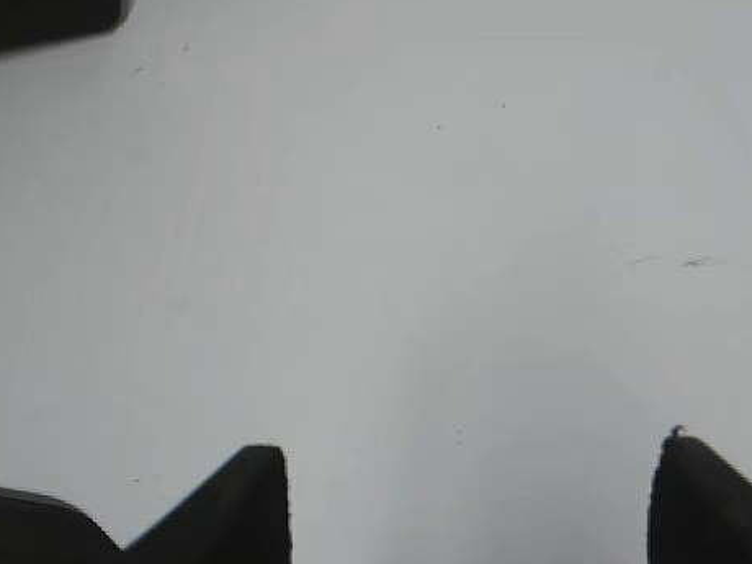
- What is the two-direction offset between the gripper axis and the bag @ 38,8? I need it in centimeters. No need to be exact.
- 20 cm to the left / 6 cm up
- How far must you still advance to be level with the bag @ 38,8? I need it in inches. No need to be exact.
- 13 in
